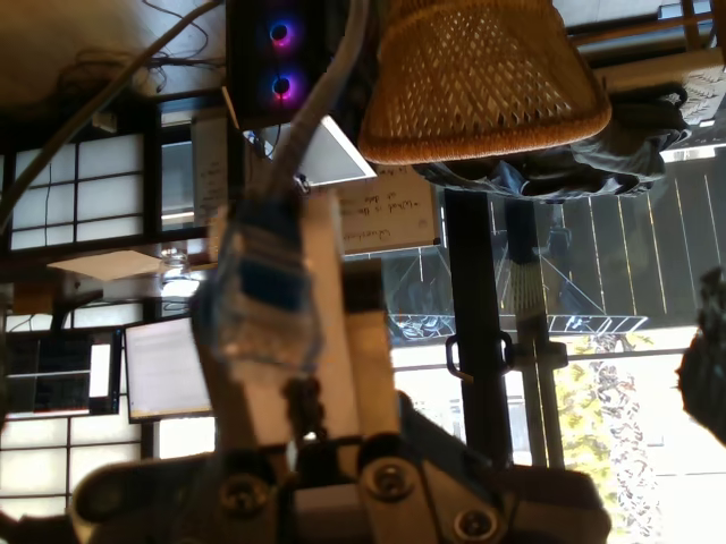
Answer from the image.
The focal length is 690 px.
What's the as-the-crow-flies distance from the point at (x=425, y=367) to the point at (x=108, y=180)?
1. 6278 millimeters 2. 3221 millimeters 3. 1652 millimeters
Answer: 3
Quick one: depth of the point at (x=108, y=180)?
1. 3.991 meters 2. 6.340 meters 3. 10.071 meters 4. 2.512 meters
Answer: 4
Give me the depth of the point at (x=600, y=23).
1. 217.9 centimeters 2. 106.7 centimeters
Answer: 1
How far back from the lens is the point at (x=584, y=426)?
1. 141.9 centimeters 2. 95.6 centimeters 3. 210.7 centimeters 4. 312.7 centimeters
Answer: 4
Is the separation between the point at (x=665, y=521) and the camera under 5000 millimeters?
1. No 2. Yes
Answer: 2
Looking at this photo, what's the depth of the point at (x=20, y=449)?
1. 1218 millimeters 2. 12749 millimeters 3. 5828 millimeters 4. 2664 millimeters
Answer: 4
